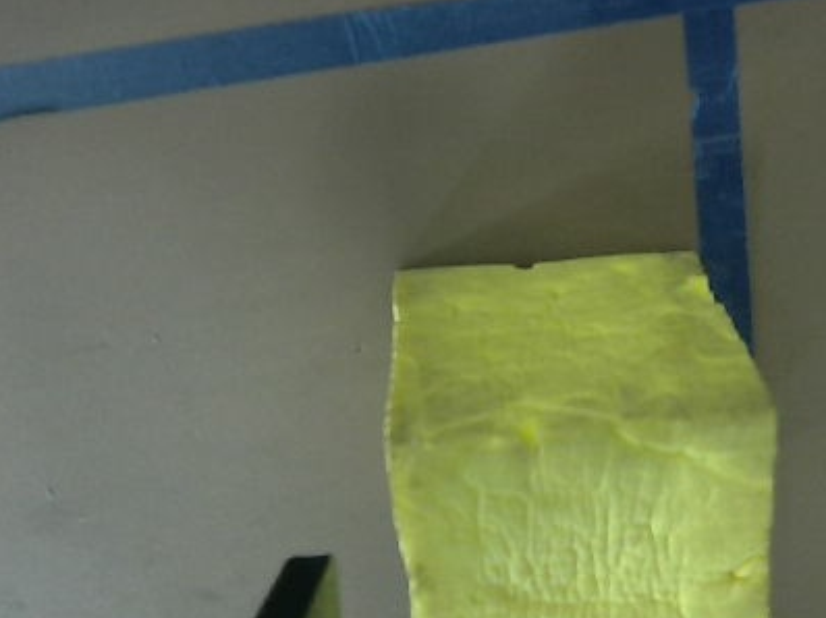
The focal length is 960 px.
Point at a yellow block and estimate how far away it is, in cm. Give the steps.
Location: (582, 411)
Edges: (392, 499), (771, 473)
Apparent size = √((771 − 392)² + (499 − 473)²) = 380 px
True size ≈ 5.8 cm
Depth = focal length × true size ÷ apparent size = 960 × 5.8 ÷ 380 = 14.7 cm
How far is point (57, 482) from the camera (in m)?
0.205
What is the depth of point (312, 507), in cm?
21.3
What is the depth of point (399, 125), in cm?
18.1
